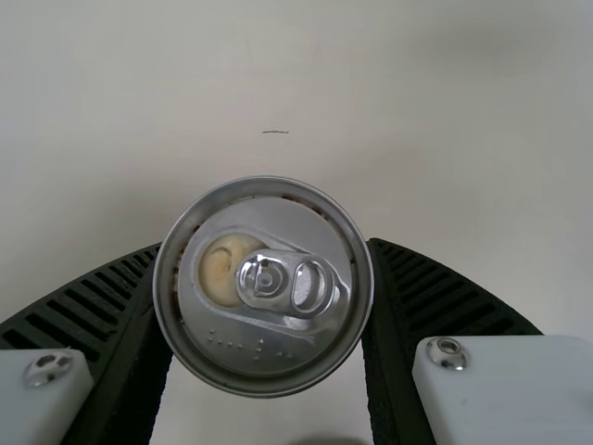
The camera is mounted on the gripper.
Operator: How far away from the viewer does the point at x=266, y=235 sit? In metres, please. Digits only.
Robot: 0.102
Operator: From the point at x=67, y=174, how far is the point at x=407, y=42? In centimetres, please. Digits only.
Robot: 34.1
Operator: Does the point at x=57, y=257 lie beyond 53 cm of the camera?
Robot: no
